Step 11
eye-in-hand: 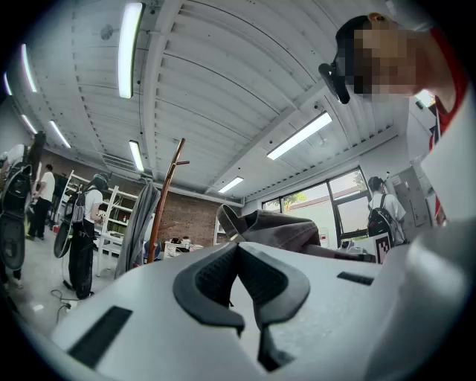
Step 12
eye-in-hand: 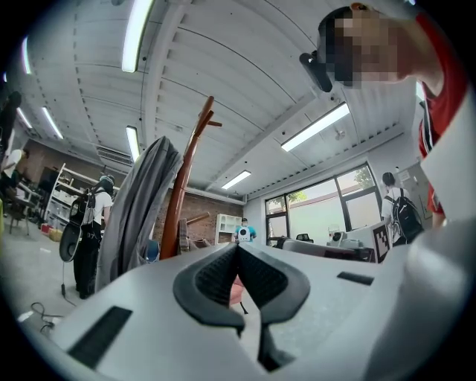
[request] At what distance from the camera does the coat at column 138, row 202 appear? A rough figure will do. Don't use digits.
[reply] Nineteen centimetres
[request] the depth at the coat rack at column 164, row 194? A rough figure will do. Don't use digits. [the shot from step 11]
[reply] Fifty-two centimetres
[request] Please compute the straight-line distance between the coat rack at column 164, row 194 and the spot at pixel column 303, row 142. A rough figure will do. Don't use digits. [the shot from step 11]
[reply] Two hundred forty-eight centimetres
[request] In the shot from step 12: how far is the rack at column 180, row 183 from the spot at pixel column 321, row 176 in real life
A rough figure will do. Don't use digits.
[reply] Three hundred forty centimetres
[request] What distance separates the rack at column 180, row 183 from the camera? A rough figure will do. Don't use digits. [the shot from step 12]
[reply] Twenty-seven centimetres
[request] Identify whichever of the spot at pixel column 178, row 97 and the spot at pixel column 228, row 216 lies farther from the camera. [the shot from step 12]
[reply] The spot at pixel column 228, row 216
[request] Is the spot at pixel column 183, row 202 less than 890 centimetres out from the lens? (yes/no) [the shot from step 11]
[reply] Yes
